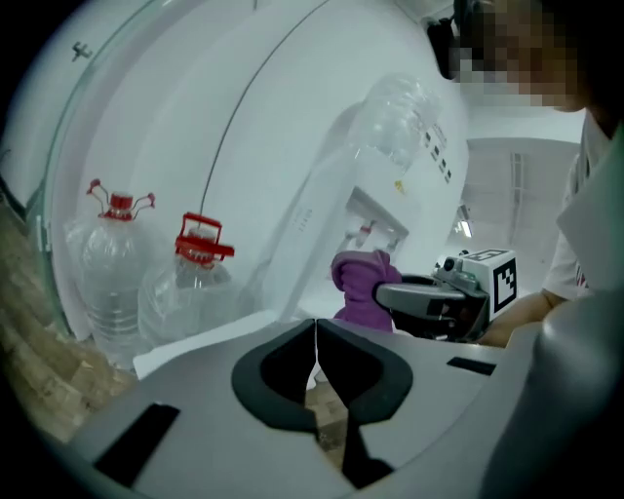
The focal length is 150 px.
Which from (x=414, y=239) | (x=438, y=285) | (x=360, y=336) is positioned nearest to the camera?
(x=360, y=336)

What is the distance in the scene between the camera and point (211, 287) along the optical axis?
26.8 centimetres

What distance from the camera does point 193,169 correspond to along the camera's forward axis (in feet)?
1.138

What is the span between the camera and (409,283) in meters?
0.182

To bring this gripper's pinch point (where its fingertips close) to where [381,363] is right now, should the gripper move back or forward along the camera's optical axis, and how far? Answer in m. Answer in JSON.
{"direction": "back", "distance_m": 0.062}

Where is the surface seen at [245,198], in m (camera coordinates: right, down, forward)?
(-0.217, -0.160, 0.440)

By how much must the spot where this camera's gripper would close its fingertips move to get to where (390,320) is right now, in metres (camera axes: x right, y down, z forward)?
(0.086, 0.034, 0.043)

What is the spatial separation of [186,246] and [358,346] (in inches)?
10.39

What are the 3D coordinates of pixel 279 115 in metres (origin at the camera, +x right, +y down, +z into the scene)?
(-0.109, -0.441, 0.385)

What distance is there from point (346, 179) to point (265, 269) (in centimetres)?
42.0

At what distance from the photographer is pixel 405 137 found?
0.324m

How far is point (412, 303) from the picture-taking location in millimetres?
131

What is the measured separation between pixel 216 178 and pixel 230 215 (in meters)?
0.126

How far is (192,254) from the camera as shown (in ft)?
0.829

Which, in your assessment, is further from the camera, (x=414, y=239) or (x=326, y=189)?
(x=414, y=239)

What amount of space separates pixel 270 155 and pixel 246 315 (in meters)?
0.621

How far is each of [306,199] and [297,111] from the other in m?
0.330

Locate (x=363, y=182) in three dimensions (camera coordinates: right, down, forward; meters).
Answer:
(0.105, -0.133, 0.278)

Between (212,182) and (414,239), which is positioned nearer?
(212,182)

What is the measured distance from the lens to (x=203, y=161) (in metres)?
0.351

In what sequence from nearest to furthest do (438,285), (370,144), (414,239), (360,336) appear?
(360,336) → (438,285) → (370,144) → (414,239)

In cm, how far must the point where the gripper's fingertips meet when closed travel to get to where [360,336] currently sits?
4.3

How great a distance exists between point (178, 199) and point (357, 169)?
1.697ft

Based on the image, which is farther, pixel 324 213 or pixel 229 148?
pixel 229 148

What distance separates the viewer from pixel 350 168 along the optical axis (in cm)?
26.7

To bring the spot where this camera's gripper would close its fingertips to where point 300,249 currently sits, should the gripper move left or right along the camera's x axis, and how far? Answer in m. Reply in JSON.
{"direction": "left", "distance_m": 0.034}

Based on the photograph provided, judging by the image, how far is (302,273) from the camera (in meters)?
0.306
